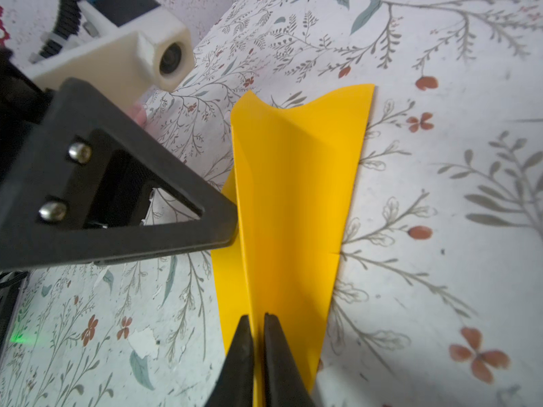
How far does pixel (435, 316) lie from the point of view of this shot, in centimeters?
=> 8.1 centimeters
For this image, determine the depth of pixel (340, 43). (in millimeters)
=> 183 millimeters
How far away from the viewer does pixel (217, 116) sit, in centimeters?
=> 23.3 centimeters
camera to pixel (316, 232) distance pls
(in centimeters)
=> 11.3 centimeters
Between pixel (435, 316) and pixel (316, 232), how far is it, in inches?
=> 2.0 inches
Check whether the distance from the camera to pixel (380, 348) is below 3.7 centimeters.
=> no
